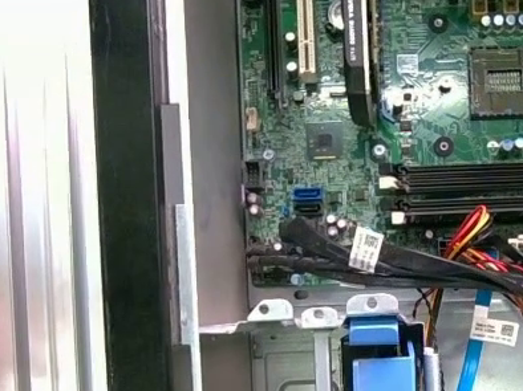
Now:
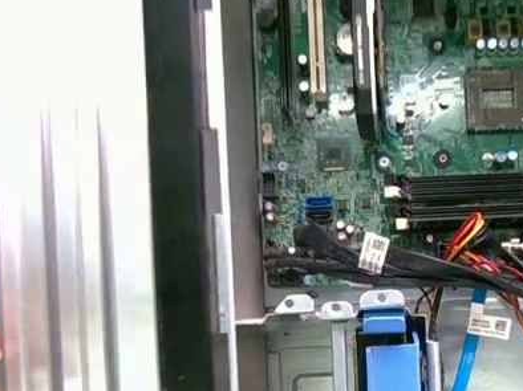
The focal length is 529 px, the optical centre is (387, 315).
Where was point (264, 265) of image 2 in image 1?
[248, 263]
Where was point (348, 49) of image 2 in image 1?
[340, 24]
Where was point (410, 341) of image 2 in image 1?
[405, 352]
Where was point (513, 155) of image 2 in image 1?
[520, 143]
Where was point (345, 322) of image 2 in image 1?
[330, 331]
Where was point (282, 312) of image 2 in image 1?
[256, 319]
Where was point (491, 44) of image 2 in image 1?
[498, 21]
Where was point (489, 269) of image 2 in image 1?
[494, 268]
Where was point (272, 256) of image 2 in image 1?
[256, 253]
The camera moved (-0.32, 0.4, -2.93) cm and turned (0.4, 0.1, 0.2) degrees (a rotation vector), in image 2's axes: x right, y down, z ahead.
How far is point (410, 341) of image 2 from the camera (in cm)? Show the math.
Same point in image 1: (405, 352)
Lens distortion: small
Corrected for the turn = (405, 352) rotated by (-0.4, -0.1, -0.2) degrees = (404, 356)
Parallax in y = 356 - 341 = 15 px
Pixels from centre = 356 - 315 = 41 px
Depth = (focal length * move down - pixels from centre * move ahead) / parallax = (529 * 0.4 - 41 * (-2.93)) / 15 = (211.6 - (-120.13)) / 15 = 331.73 / 15 = 22.1 cm
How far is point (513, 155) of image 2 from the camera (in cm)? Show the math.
Same point in image 1: (520, 143)
Lens distortion: small
Corrected for the turn = (520, 143) rotated by (-0.4, -0.1, -0.2) degrees = (518, 147)
Parallax in y = 147 - 155 = -8 px, too small to triangulate
Depth by eye ~ 34.0 cm
